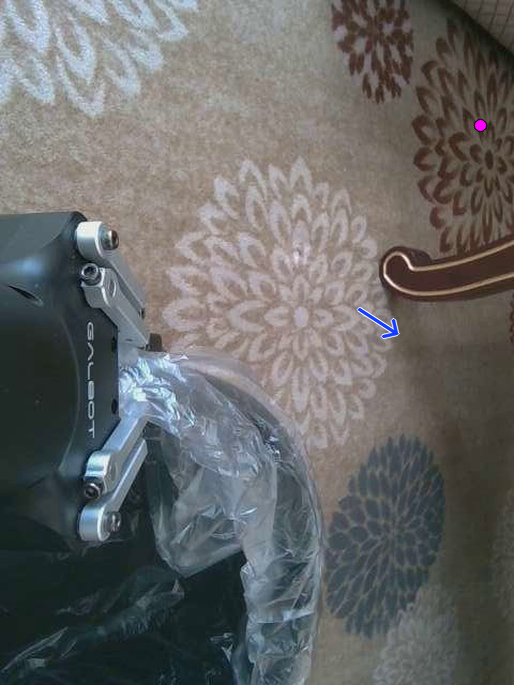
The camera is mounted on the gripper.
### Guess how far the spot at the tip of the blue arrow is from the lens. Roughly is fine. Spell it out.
seventy-eight centimetres

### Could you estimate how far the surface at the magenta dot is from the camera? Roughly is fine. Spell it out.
ninety-two centimetres

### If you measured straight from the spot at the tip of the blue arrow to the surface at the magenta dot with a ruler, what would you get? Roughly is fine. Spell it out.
fifty-four centimetres

